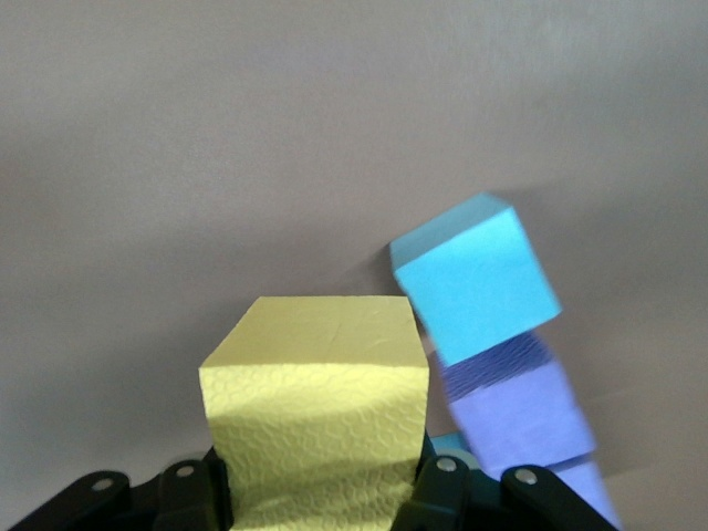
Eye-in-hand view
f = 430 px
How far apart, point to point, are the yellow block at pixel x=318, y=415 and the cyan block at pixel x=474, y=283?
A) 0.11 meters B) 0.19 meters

A

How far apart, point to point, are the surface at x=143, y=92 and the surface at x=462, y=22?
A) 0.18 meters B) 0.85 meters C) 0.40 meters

A

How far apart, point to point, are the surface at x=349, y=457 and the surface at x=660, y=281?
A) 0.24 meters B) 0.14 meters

A

